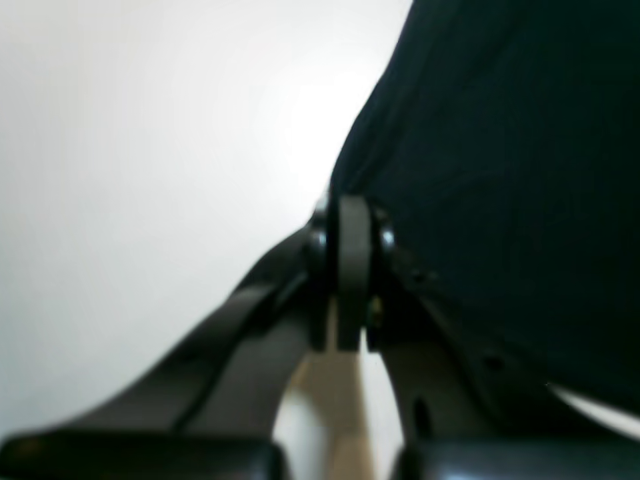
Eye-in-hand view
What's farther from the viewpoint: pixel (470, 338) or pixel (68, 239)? pixel (68, 239)
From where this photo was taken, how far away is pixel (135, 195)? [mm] 149
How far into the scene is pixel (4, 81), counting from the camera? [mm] 154
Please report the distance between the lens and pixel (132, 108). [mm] 156
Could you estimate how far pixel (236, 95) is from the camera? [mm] 161
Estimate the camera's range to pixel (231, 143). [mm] 156
